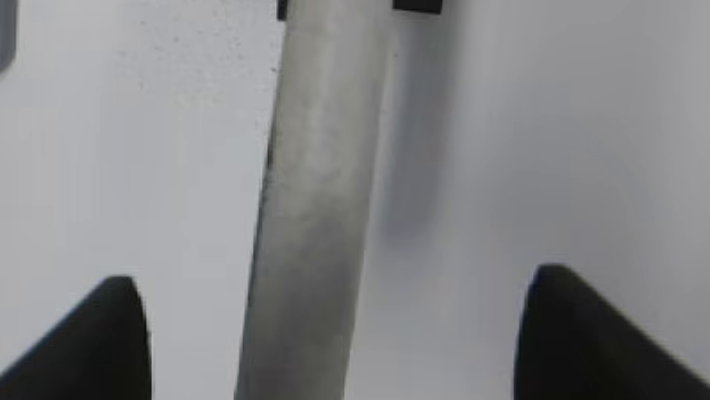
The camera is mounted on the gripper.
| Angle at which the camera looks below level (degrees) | 74 |
